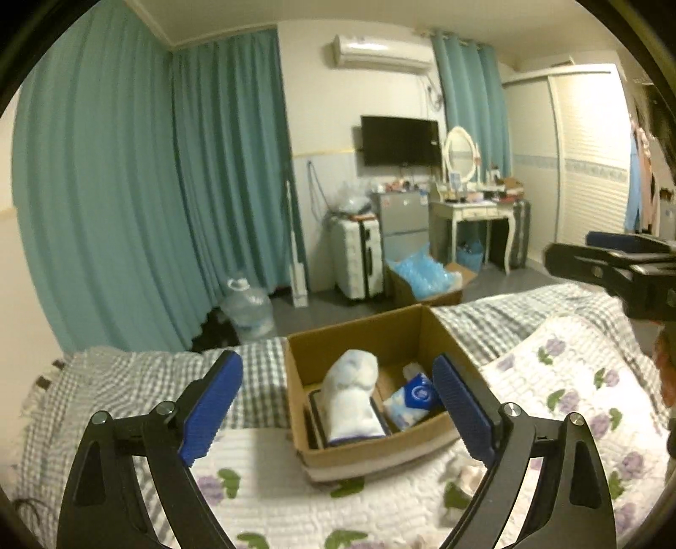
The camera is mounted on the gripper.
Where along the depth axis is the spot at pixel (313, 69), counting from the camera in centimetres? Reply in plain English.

In camera coordinates, the spot at pixel (313, 69) has a depth of 157 cm.

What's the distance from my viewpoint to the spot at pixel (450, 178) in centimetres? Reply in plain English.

The z-distance from the camera to the spot at pixel (450, 178) is 200 cm.

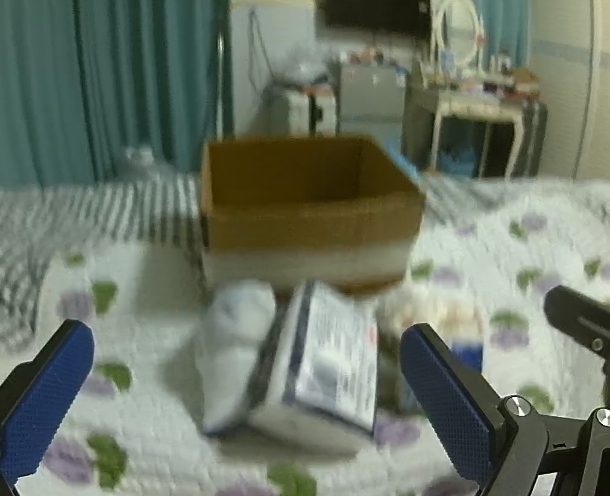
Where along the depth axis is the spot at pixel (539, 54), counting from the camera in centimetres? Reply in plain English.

In camera coordinates, the spot at pixel (539, 54) has a depth of 212 cm.

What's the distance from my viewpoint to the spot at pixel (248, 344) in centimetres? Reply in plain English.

The z-distance from the camera to the spot at pixel (248, 344) is 28 cm.

